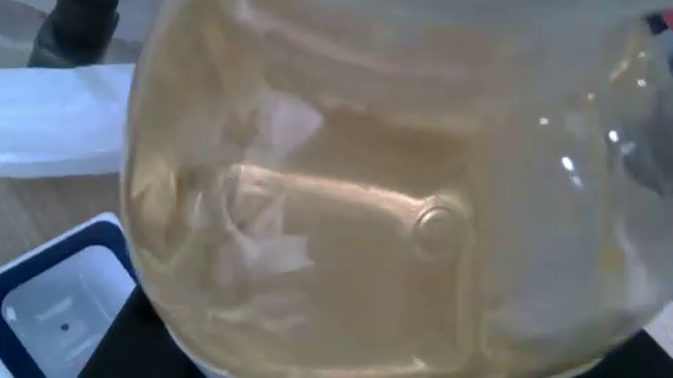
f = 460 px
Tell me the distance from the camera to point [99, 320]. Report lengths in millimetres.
Seen from the camera, point [99, 320] lies at a depth of 254 mm.
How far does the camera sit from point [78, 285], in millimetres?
The distance from the camera to point [78, 285] comes out to 258 mm.
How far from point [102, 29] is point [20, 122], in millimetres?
Taking depth into account, point [20, 122] and point [102, 29] are 81 mm apart.
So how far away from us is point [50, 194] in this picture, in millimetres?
The distance from the camera to point [50, 194] is 322 mm.
